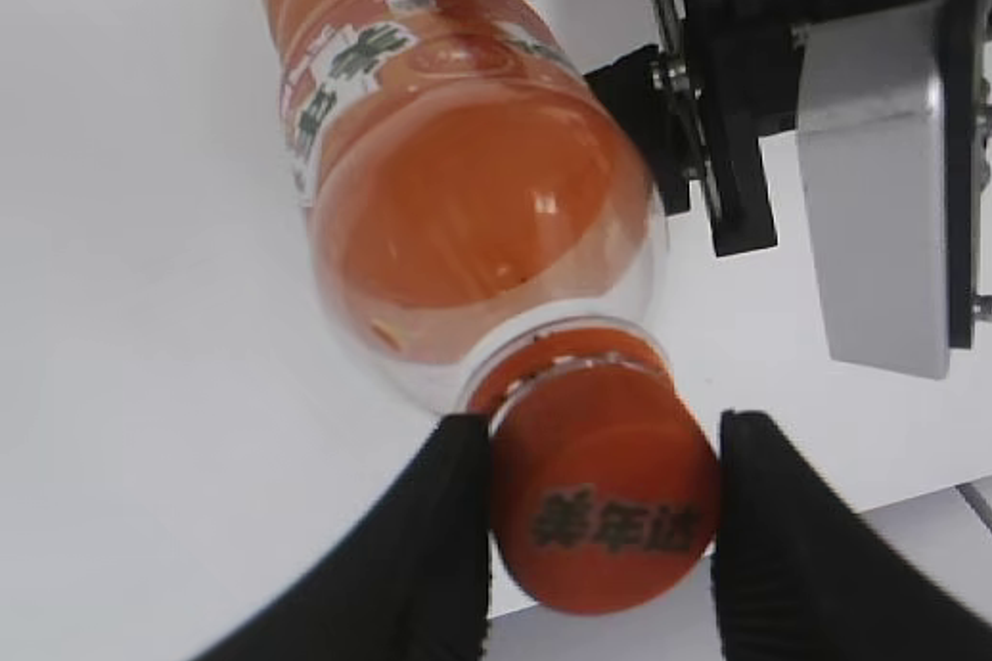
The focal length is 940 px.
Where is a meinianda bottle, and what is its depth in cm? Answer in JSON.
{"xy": [462, 196], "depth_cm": 13.9}
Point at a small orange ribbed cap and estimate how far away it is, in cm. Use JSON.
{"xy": [604, 485], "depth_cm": 11.0}
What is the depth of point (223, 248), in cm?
33.3
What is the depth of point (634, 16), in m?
0.334
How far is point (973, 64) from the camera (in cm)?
14.0
